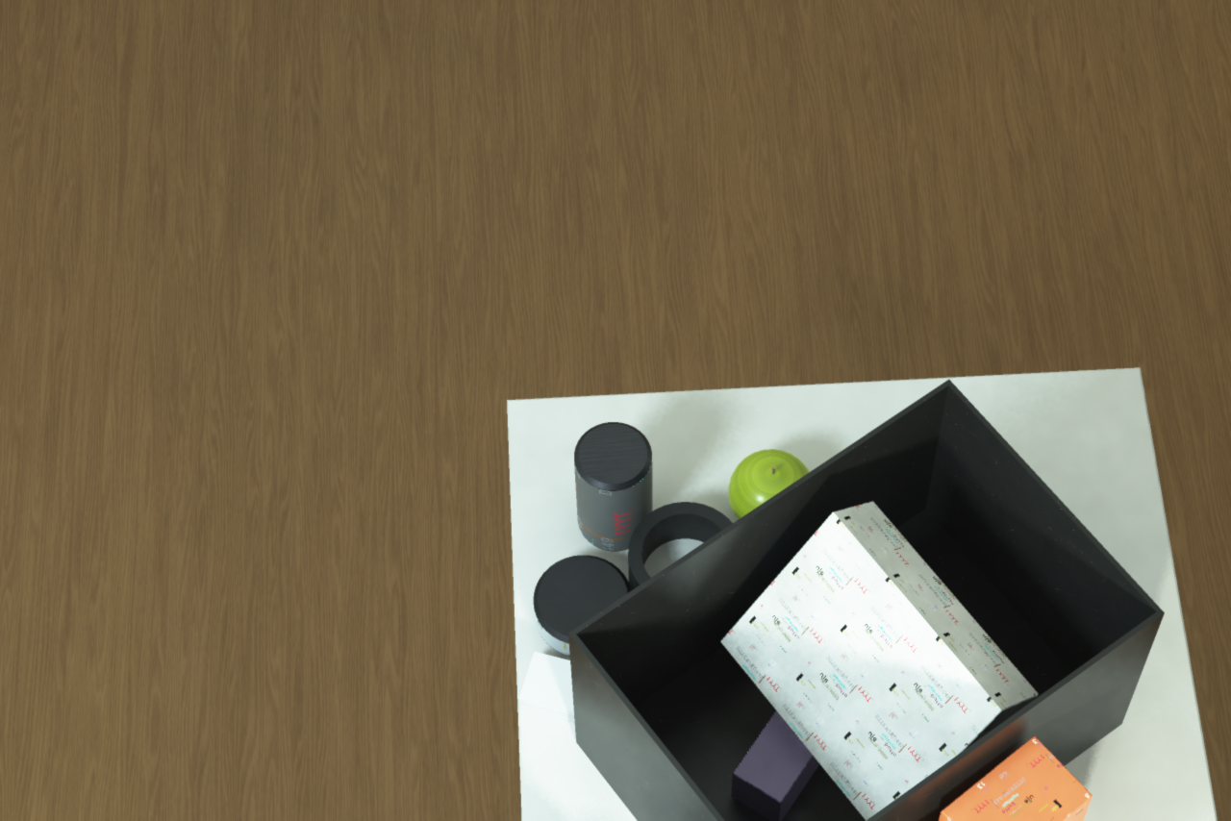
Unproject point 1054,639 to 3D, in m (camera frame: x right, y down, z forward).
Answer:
(0.372, 0.194, 2.276)

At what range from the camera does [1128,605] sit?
211.0 cm

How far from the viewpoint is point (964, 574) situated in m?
2.331

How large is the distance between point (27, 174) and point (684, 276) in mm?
850

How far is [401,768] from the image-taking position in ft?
9.892

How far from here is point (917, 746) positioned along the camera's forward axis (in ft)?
6.912

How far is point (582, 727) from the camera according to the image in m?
2.210

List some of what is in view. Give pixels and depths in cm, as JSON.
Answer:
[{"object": "box", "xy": [873, 659], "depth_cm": 212.2}]

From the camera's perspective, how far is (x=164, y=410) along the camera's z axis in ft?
10.653

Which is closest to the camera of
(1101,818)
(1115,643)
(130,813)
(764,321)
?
(1115,643)

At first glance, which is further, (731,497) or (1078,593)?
(731,497)

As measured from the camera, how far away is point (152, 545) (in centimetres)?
315.8

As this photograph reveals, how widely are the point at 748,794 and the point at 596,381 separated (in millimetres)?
1119

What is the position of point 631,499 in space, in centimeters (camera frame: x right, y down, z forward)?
(1.3, 7.5, 226.8)

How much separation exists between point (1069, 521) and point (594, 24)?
1.575 metres

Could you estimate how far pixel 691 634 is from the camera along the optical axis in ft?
7.315

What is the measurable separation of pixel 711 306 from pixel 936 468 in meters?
1.044

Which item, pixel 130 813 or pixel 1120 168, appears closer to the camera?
pixel 130 813
